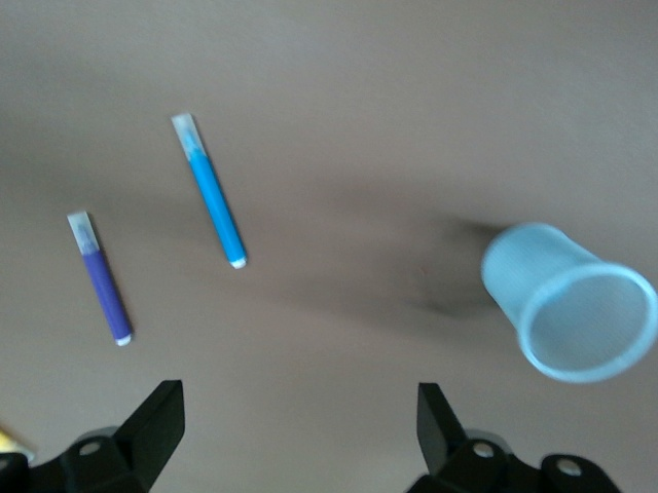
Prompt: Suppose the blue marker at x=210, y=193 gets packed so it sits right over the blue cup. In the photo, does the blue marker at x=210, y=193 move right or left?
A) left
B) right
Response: B)

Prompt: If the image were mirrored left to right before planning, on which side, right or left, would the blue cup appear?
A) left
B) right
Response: A)

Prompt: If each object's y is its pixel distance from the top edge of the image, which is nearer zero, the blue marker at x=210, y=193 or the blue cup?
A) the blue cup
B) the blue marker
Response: B)

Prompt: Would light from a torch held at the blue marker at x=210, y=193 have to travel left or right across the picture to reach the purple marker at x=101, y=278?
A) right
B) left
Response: B)

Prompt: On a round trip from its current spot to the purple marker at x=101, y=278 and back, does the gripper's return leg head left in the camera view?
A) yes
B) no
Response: B)

